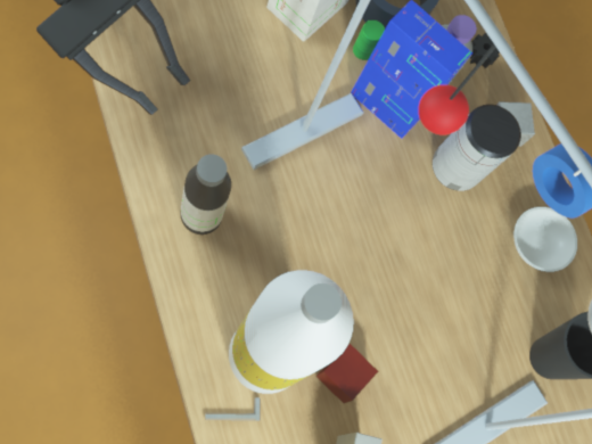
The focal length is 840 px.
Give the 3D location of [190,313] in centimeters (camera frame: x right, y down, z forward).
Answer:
(-12.0, 10.5, 95.2)

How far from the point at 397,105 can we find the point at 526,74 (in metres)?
0.412

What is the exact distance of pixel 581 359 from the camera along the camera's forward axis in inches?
38.93

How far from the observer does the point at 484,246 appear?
1040 mm

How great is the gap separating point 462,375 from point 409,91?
33.7 cm

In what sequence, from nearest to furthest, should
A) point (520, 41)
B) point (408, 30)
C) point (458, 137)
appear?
1. point (408, 30)
2. point (458, 137)
3. point (520, 41)

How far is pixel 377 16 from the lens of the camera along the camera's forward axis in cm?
107.3

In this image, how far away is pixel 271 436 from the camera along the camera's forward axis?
3.046ft

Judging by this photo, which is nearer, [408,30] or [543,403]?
[408,30]

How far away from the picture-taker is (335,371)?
91.7cm

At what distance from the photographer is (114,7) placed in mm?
885

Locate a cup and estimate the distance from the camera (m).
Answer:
(581, 348), 0.989 m

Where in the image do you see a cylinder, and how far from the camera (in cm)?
(368,40), 103.8 cm

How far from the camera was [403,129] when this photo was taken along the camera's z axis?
1.041 metres

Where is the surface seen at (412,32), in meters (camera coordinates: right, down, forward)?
(0.124, -0.202, 0.898)

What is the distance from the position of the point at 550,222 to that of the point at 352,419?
35.3 cm

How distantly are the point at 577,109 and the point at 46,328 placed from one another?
1.270m

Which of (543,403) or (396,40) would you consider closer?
(396,40)

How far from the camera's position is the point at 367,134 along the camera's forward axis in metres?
1.055

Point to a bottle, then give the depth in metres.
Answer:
(290, 331), 0.693 metres

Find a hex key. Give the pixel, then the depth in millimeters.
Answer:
(238,416), 922 millimeters
